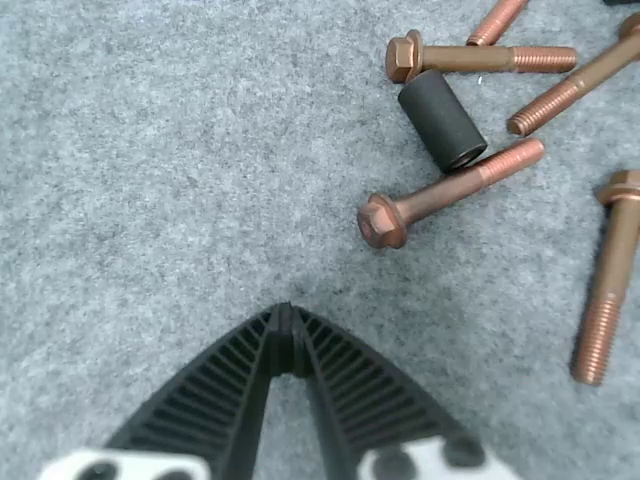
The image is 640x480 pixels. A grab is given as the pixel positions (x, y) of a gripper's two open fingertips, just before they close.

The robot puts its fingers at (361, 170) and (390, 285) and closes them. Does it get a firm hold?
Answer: Yes

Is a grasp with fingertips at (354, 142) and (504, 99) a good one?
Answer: Yes

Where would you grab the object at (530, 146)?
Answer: [[334, 263], [480, 91]]

